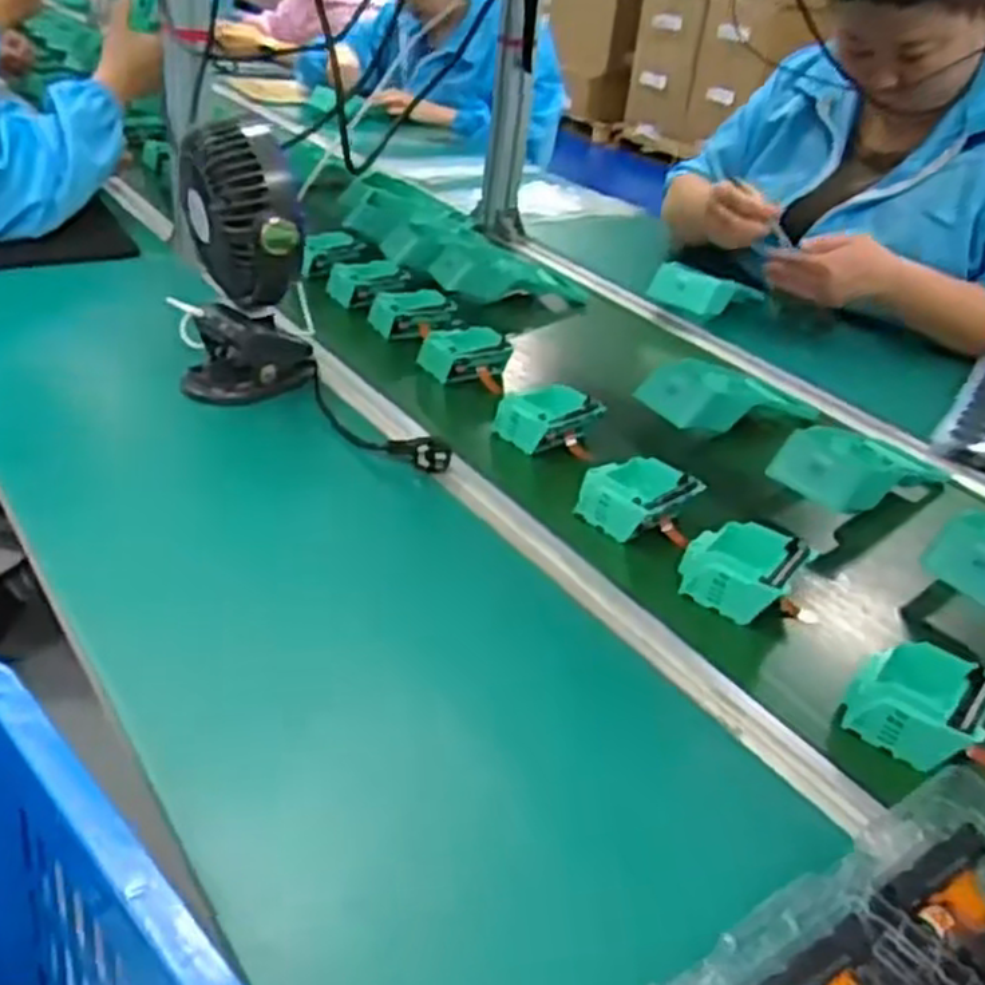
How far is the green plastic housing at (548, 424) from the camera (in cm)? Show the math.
Edges: (492, 431), (605, 409)
Real size ≈ 10.6 cm
Apparent size = √((605 − 492)² + (431 − 409)²) = 115 px
Focal length ≈ 990 px
Depth = focal length × real size / apparent size = 990 × 10.6 / 115 = 91.3 cm
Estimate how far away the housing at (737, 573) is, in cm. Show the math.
Edges: (685, 547), (788, 599)
Real size ≈ 8.4 cm
Apparent size = √((788 − 685)² + (599 − 547)²) = 115 px
Depth = focal length × real size / apparent size = 990 × 8.4 / 115 = 72.3 cm
